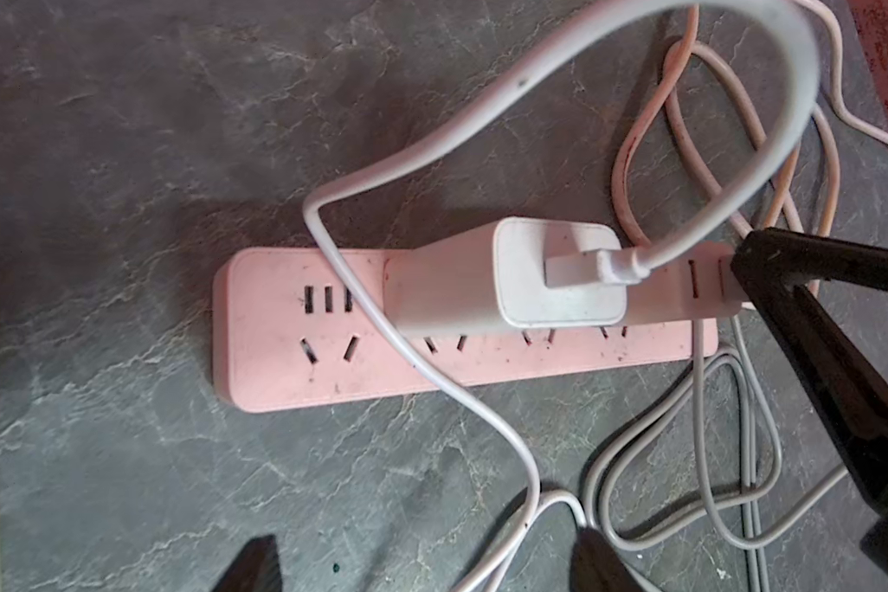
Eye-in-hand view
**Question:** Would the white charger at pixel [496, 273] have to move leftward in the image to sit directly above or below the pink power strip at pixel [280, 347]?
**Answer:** yes

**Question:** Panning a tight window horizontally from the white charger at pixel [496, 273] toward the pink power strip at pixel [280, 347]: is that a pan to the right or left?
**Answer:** left

